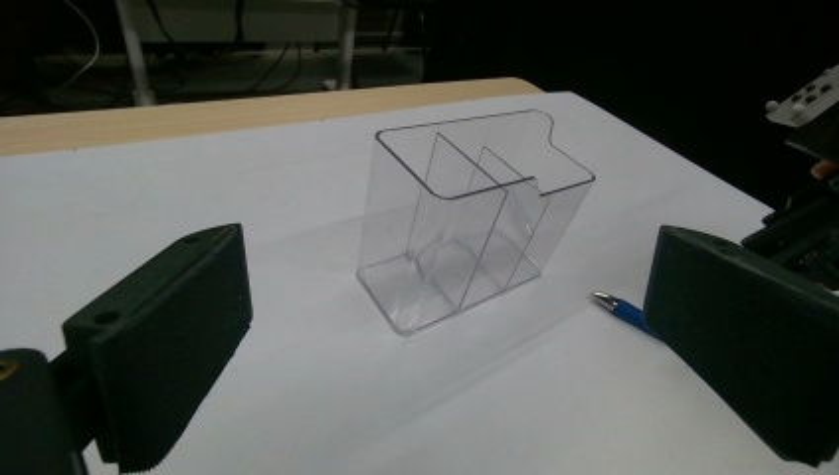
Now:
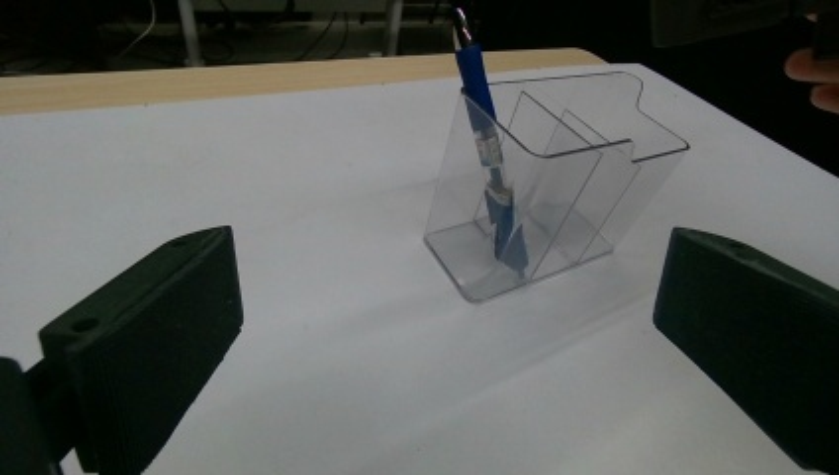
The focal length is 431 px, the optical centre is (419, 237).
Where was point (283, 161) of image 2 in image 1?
[218, 202]
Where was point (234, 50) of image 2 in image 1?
[185, 80]
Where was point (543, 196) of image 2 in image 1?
[455, 233]
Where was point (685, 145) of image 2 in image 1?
[591, 177]
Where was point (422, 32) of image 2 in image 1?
[376, 59]
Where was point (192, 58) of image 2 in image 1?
[140, 90]
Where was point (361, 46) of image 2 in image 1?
[315, 74]
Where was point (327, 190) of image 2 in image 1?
[262, 230]
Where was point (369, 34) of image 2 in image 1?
[323, 62]
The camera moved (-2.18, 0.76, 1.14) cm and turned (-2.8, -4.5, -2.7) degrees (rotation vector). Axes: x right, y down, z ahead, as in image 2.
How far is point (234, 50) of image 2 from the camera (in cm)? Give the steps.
Same point in image 1: (185, 80)
Lens distortion: small
With the camera's turn undone = (185, 80) rotated by (2.8, 4.5, 2.7) degrees = (231, 52)
Shift in x = 231 - 234 = -3 px, too small to triangulate
Estimated depth ≈ 173.6 cm
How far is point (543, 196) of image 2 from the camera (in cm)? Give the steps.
Same point in image 1: (455, 233)
Lens distortion: small
With the camera's turn undone = (455, 233) rotated by (2.8, 4.5, 2.7) degrees = (490, 214)
Shift in x = 490 - 543 = -53 px
Pixels from centre = 490 - 419 = 71 px
Depth = (focal length * move right - pixels from centre * move ahead) / shift = (431 * (-2.18) - 71 * 1.14) / (-53) = (-939.58 - 80.94) / (-53) = -1020.52 / (-53) = 19.3 cm
